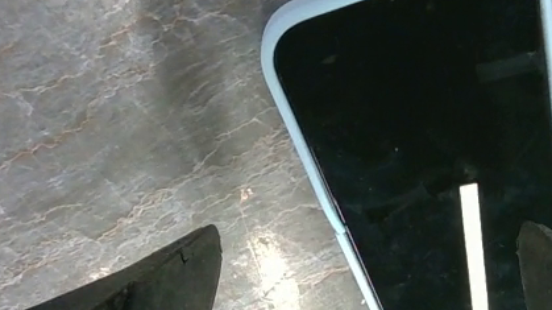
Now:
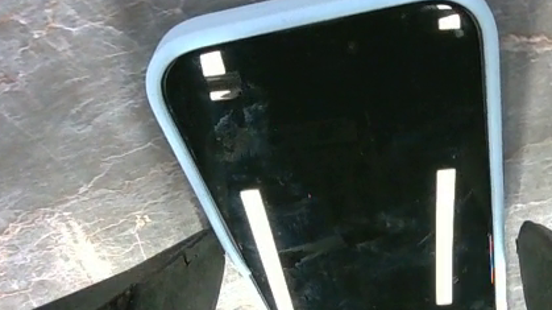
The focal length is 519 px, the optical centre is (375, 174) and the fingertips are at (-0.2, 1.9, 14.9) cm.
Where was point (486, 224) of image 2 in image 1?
[551, 164]
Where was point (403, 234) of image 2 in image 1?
[479, 179]
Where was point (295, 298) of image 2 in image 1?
[384, 255]
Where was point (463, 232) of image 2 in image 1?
[530, 173]
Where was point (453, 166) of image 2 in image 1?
[520, 109]
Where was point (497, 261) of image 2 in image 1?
out of view
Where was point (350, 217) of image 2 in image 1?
[433, 167]
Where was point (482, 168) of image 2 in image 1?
[545, 109]
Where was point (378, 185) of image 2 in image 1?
[456, 133]
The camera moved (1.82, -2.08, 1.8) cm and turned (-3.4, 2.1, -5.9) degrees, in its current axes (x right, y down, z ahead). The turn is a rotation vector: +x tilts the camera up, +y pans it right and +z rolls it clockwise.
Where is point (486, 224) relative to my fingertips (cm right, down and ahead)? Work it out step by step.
Match in image 1: (551, 164)
Lens distortion: small
Without the rotation = (551, 164) rotated by (3.4, -2.1, 5.9) degrees = (532, 150)
Parallax in y = 150 - 224 = -74 px
Pixels from centre = 150 - 174 = -24 px
Depth = (focal length * move down - pixels from centre * move ahead) / parallax = (519 * (-2.08) - (-24) * 1.8) / (-74) = (-1079.52 - (-43.2)) / (-74) = -1036.32 / (-74) = 14.0 cm
Right of the camera = (x - centre x) * depth / focal length = (486 - 375) * 14.0 / 519 = 3.0 cm
Down from the camera = (y - centre y) * depth / focal length = (224 - 174) * 14.0 / 519 = 1.3 cm
Offset = (right, down, depth) - fingertips = (3.0, 1.3, 14.0) - (-0.2, 1.9, 14.9) = (3.2, -0.6, -0.9) cm
Would closing now pinch that exact spot? maybe
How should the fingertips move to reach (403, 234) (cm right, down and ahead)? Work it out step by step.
Match in image 1: (479, 179)
Lens distortion: small
Without the rotation = (479, 179) rotated by (3.4, -2.1, 5.9) degrees = (460, 158)
Parallax in y = 158 - 234 = -76 px
Pixels from centre = 158 - 174 = -16 px
Depth = (focal length * move down - pixels from centre * move ahead) / parallax = (519 * (-2.08) - (-16) * 1.8) / (-76) = (-1079.52 - (-28.8)) / (-76) = -1050.72 / (-76) = 13.8 cm
Right of the camera = (x - centre x) * depth / focal length = (403 - 375) * 13.8 / 519 = 0.7 cm
Down from the camera = (y - centre y) * depth / focal length = (234 - 174) * 13.8 / 519 = 1.6 cm
Offset = (right, down, depth) - fingertips = (0.7, 1.6, 13.8) - (-0.2, 1.9, 14.9) = (0.9, -0.3, -1.1) cm
Would closing now pinch that exact spot? maybe
